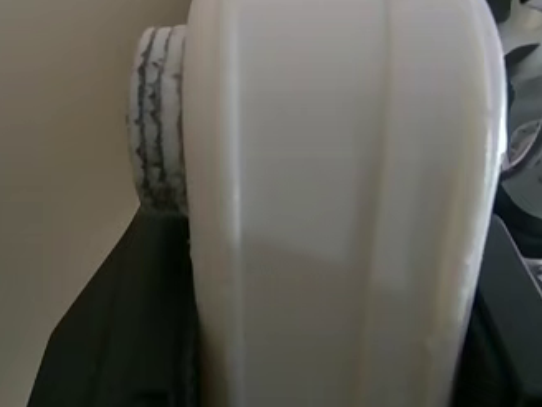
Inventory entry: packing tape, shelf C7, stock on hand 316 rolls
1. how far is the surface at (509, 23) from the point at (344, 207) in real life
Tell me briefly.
Approximately 0.249 metres.
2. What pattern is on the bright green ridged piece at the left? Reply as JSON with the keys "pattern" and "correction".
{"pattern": "rough dark grey lines", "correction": "The ridged piece is white, not bright green."}
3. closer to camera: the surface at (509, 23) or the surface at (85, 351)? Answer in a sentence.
The closer one is the surface at (85, 351).
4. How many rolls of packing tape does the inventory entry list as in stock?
316 rolls
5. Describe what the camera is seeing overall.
A large, pale object with rounded edges fills most of the view, very close to the camera. A smaller ridged, rounded piece sits beside it on the left, and dark gripper parts show at the lower left and right. The background on the left is plain beige, with some cluttered items at the right edge.
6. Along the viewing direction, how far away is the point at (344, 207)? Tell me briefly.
0.057 metres, roughly.
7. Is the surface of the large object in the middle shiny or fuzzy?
Smooth and shiny
